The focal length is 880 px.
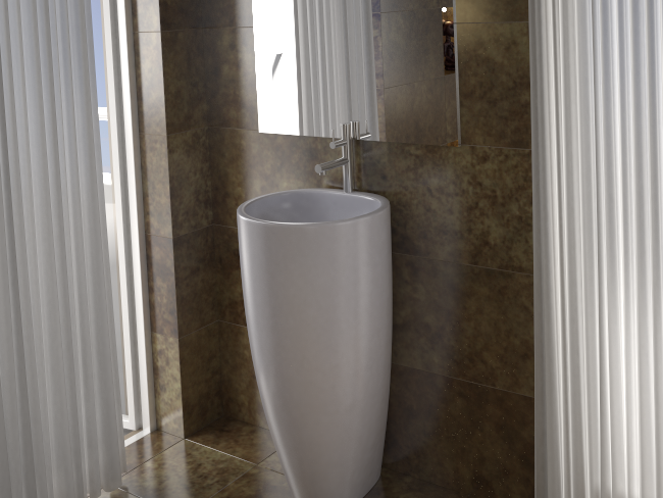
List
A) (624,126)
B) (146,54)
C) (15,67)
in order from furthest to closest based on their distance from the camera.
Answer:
(146,54)
(15,67)
(624,126)

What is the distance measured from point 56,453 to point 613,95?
1909 mm

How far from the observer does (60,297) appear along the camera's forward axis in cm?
272

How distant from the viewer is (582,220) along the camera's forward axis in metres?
2.38

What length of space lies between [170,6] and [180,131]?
43 centimetres

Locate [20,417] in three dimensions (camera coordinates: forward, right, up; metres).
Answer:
(2.68, -0.88, -0.46)

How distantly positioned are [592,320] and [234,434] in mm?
1433

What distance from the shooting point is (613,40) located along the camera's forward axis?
223 centimetres

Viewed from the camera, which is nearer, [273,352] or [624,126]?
[624,126]

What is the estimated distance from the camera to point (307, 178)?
296 cm

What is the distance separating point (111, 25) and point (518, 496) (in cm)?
197

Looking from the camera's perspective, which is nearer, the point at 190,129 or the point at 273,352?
the point at 273,352

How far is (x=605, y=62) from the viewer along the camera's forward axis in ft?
7.31

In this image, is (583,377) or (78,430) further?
(78,430)

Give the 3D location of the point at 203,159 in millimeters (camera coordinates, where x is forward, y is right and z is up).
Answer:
(3180, -460, 317)

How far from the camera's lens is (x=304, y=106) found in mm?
2878

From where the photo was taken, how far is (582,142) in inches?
91.2

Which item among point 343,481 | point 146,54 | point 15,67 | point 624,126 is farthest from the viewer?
point 146,54

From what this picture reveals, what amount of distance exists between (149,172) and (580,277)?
150 cm

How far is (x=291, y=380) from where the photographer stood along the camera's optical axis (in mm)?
2634

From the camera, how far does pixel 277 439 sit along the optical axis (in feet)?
9.12

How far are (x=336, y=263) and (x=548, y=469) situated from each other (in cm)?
82

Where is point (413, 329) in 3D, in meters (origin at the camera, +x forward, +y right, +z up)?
(2.86, 0.25, -0.24)
